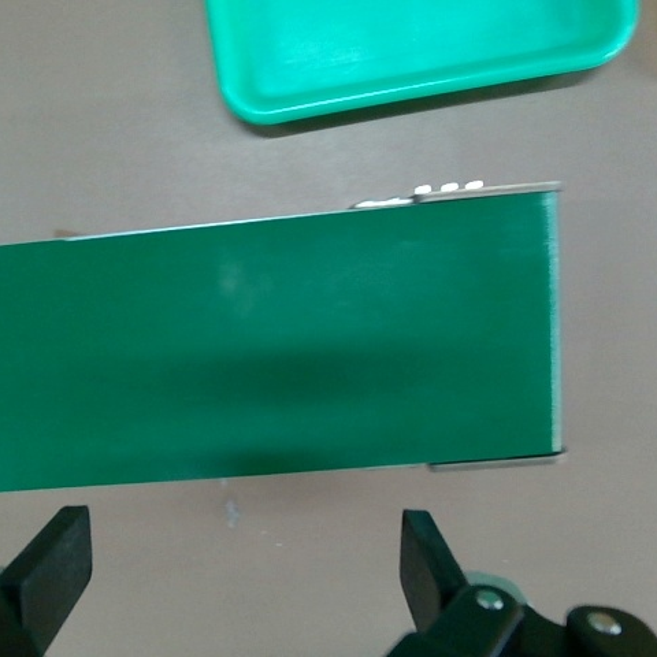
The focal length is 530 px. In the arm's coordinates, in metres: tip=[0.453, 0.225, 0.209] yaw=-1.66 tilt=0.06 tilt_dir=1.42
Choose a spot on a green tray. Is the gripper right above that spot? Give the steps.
Green tray: pixel (307, 58)
Spot straight below the gripper: (279, 405)
Gap right in the picture ≈ 0.018 m
Gap up in the picture ≈ 0.216 m
Picture right, in the arm's axes = (cos(yaw), sin(yaw)) = (cos(-1.66), sin(-1.66)) = (-0.089, -0.996)
Picture up, in the arm's axes = (-sin(yaw), cos(yaw)) = (0.996, -0.089)
Move = gap right × picture right + gap up × picture up = 0.018 × (-0.089, -0.996) + 0.216 × (0.996, -0.089) = (0.214, -0.037) m
New position = tip + move = (0.453, 0.225) + (0.214, -0.037) = (0.667, 0.188) m
Distance to move = √(0.214² + (-0.037)²) = 0.217 m
Lined up (within 0.02 m)? 0.217 ≥ 0.02, so no
